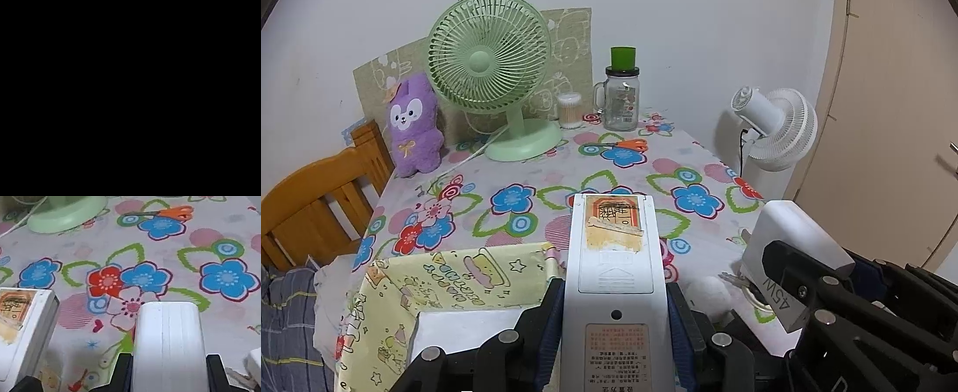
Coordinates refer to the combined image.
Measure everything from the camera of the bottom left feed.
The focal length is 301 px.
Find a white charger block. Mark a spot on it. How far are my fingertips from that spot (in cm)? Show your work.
Where the fingertips would meet: pixel (171, 370), depth ~ 12.9 cm
White charger block: pixel (168, 374), depth ~ 10.0 cm
Forward = object depth - fingertip depth = 10.0 - 12.9 = -2.9 cm
Right of the fingertips ~ -0.1 cm
Down from the fingertips ~ -0.7 cm
Distance = sqrt(forward**2 + right**2 + down**2) = sqrt((-2.9)**2 + (-0.1)**2 + (-0.7)**2) = 3.0 cm
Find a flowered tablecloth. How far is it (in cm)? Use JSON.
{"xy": [221, 246], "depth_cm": 44.8}
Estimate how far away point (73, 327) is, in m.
0.358
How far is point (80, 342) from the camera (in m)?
0.340
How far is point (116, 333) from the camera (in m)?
0.344
